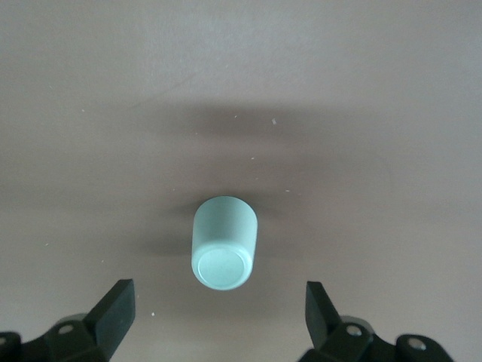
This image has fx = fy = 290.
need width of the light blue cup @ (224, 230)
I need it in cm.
6.4
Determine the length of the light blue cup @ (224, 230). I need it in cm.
10.1
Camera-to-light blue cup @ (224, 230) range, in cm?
28.1
